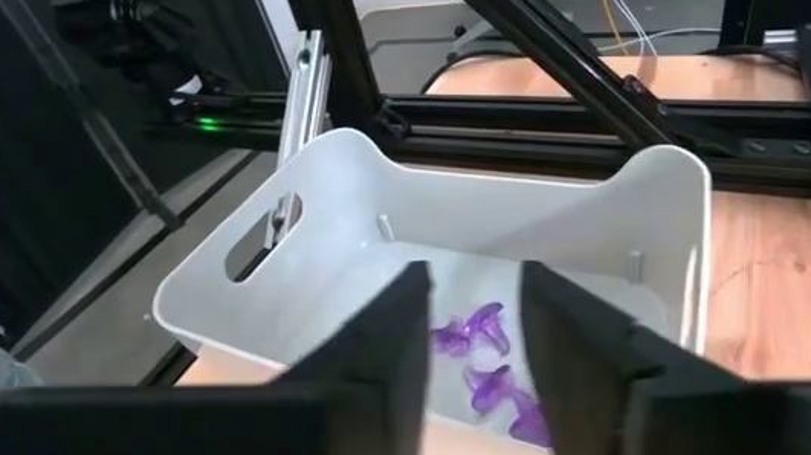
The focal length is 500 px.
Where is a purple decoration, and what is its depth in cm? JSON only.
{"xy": [491, 385], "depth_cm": 21.9}
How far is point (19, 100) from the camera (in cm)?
153.9
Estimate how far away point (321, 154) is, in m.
0.27
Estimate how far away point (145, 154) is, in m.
1.91
